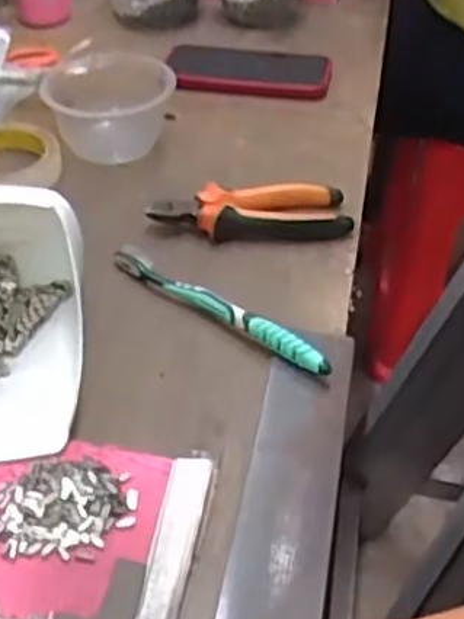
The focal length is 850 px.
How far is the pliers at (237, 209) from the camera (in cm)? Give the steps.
Edges: (145, 214), (349, 215)
Actual size across the line of sight: about 15.8 cm
Size in the image = sqrt((349 - 145)^2 + (215 - 214)^2) = 204 px
Depth = focal length * actual size / size in the image = 850 * 15.8 / 204 = 65.8 cm
